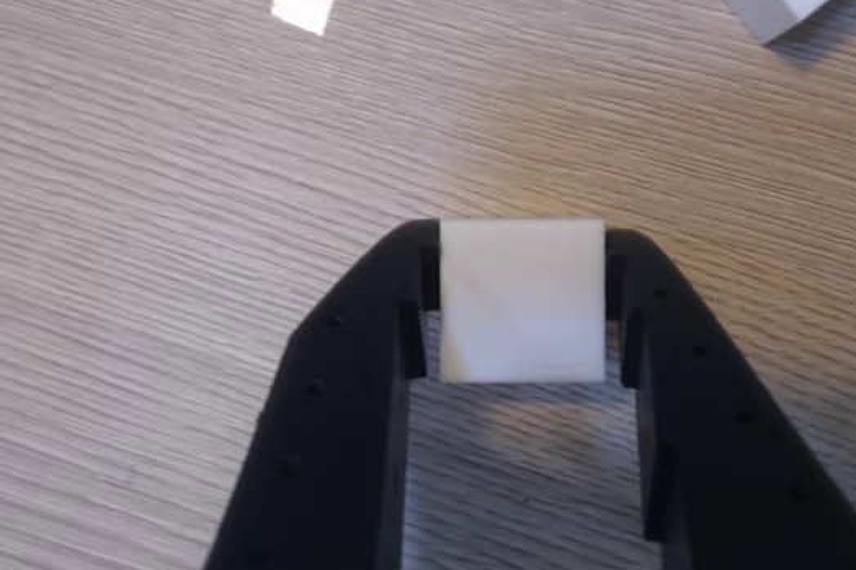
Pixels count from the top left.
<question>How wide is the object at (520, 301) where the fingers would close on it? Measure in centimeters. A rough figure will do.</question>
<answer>roughly 3 cm</answer>
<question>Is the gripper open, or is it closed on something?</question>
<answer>The gripper is closed on a white block.</answer>
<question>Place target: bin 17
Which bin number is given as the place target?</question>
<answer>The place target is bin 17.</answer>
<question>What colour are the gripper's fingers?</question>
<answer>black</answer>
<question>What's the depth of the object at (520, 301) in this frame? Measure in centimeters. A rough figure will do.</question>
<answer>roughly 12 cm</answer>
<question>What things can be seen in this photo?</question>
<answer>gripper fingers, a block, a wood-grain surface, parts of pale objects at the top edge</answer>
